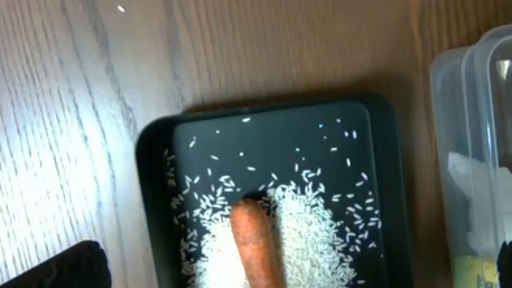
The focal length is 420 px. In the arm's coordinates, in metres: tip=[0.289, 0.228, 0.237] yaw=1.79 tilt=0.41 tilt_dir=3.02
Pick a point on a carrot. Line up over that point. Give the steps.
Carrot: pixel (250, 227)
Where the gripper would land: (255, 131)
Gap right in the image ≈ -0.004 m
Gap up in the image ≈ -0.069 m
Image right, in the arm's axes = (cos(yaw), sin(yaw)) = (cos(1.79), sin(1.79)) = (-0.217, 0.976)
Image up, in the arm's axes = (-sin(yaw), cos(yaw)) = (-0.976, -0.217)
Move = gap right × image right + gap up × image up = -0.004 × (-0.217, 0.976) + (-0.069) × (-0.976, -0.217) = (0.068, 0.011) m
Target = tip + move = (0.289, 0.228) + (0.068, 0.011) = (0.357, 0.239) m
Distance to move = √(0.068² + 0.011²) = 0.069 m
Already lined up (within 0.02 m)? 0.069 ≥ 0.02, so no
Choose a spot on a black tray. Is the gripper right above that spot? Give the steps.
Black tray: pixel (288, 136)
Where the gripper would land: (255, 131)
Gap right in the image ≈ 0.027 m
Gap up in the image ≈ -0.003 m
Image right, in the arm's axes = (cos(yaw), sin(yaw)) = (cos(1.79), sin(1.79)) = (-0.217, 0.976)
Image up, in the arm's axes = (-sin(yaw), cos(yaw)) = (-0.976, -0.217)
Move = gap right × image right + gap up × image up = 0.027 × (-0.217, 0.976) + (-0.003) × (-0.976, -0.217) = (-0.003, 0.027) m
Target = tip + move = (0.289, 0.228) + (-0.003, 0.027) = (0.286, 0.255) m
Distance to move = √((-0.003)² + 0.027²) = 0.027 m
Lined up (within 0.02 m)? 0.027 ≥ 0.02, so no
